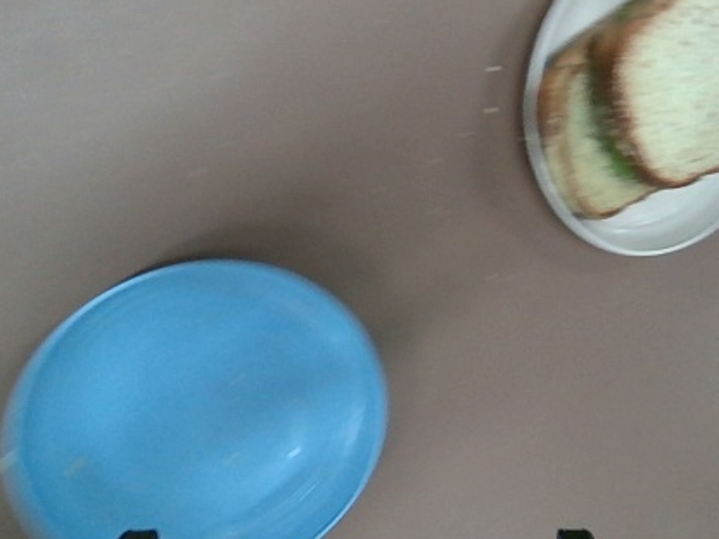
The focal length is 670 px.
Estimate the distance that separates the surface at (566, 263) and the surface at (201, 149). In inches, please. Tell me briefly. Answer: Just about 9.7 inches.
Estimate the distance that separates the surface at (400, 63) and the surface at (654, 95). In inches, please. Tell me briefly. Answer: About 5.6 inches.
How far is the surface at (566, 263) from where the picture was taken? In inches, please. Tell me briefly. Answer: It's about 17.6 inches away.
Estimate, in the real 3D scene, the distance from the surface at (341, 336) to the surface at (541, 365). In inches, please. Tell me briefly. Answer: Best guess: 6.2 inches.
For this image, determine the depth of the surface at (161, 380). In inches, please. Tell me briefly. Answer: Maybe 14.8 inches.
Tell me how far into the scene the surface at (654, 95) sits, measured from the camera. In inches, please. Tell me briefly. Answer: I'd estimate 14.3 inches.
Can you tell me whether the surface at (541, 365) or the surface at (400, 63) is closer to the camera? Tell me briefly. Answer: The surface at (400, 63) is in front.
